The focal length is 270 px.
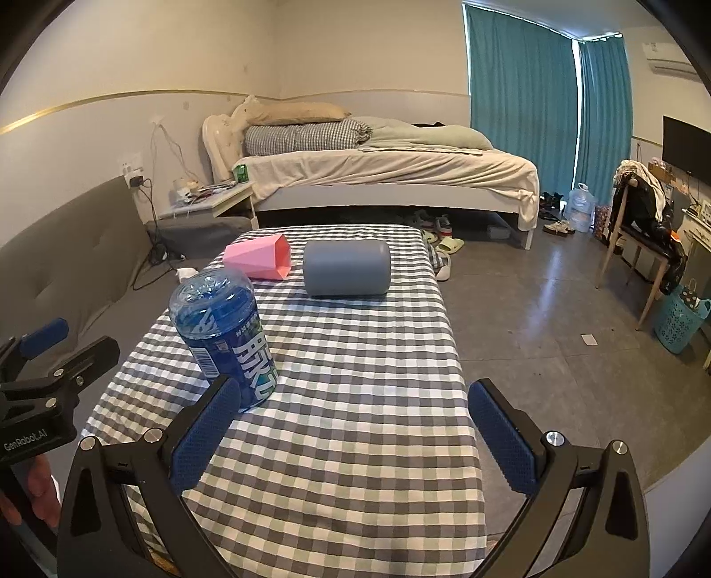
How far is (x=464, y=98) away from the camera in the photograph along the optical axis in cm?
222.0

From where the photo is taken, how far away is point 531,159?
97.76 inches

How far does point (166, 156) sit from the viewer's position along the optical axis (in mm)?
1096

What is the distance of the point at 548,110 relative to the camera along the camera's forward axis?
2059 mm

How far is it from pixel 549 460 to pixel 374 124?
2437mm

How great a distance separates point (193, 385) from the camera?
23.4cm

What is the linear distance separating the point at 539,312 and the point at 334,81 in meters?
2.896

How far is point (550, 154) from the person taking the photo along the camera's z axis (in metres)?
2.381

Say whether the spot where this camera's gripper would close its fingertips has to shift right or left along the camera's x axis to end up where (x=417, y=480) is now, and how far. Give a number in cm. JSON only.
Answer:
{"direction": "right", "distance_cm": 4.3}

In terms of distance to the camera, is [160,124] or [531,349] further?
[160,124]

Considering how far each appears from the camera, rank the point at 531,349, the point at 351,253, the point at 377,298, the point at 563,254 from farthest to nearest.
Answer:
the point at 563,254 → the point at 531,349 → the point at 377,298 → the point at 351,253

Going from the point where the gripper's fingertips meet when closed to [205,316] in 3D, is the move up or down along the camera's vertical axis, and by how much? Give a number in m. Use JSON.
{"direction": "up", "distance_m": 0.025}

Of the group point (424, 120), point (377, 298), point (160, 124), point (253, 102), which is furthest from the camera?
point (424, 120)

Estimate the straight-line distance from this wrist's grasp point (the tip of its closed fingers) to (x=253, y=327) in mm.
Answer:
102

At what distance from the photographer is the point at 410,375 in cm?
24.1

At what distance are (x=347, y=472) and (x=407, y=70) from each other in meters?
3.269

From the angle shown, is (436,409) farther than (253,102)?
No

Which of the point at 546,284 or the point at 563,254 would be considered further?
the point at 563,254

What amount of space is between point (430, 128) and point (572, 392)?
1999 millimetres

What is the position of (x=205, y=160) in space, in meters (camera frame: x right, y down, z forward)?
(-0.990, -0.917, 1.444)

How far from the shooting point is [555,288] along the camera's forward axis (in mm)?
1212

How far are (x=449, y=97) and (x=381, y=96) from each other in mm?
744

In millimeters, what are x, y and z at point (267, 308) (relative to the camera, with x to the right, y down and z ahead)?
(-113, 12, 338)

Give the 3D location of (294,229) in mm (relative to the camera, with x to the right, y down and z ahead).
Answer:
(-133, -151, 574)

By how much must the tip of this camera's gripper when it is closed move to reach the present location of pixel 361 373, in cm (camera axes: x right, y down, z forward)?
(0.5, 3.2, 11.7)

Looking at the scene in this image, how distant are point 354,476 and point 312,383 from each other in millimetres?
97

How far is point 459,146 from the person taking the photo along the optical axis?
1728 mm
